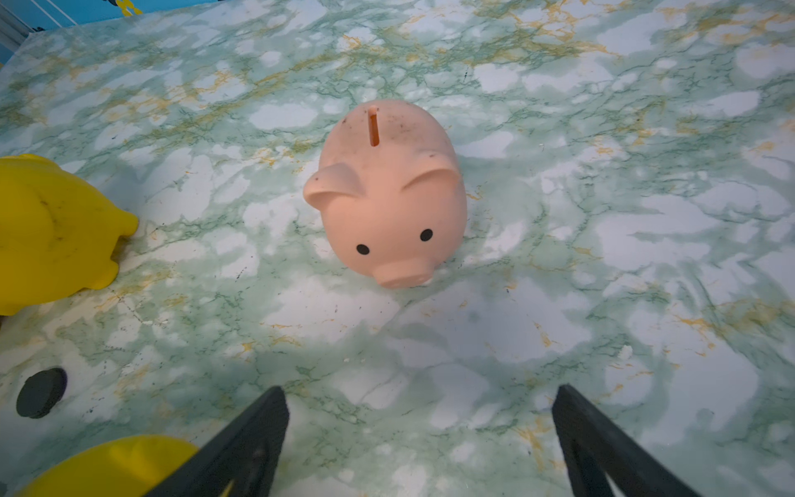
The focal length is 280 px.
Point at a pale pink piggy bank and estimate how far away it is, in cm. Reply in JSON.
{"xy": [385, 189], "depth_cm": 14.4}
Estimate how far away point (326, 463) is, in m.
0.185
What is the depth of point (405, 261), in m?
0.164
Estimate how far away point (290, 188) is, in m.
0.278
